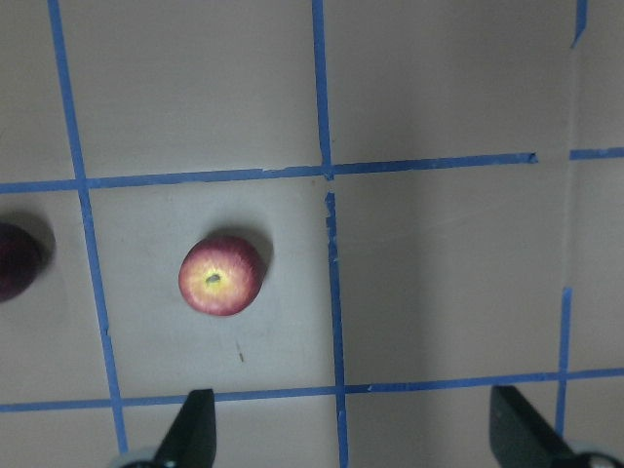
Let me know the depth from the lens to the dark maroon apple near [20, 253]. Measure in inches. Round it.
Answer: 16 inches
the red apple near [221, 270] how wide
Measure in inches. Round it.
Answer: 3 inches
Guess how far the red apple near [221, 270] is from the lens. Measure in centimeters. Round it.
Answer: 40 centimeters
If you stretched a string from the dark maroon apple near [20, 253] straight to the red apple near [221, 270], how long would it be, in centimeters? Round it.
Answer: 19 centimeters
